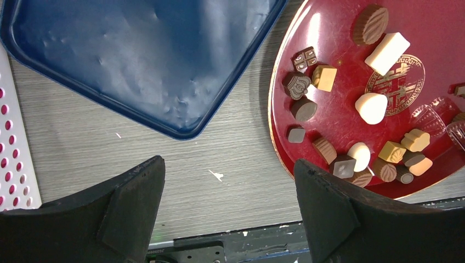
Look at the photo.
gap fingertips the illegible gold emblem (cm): 23.3
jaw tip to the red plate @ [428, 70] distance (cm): 26.1
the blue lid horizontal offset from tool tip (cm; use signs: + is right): -7.2
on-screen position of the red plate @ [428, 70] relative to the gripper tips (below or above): above
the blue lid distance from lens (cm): 22.0
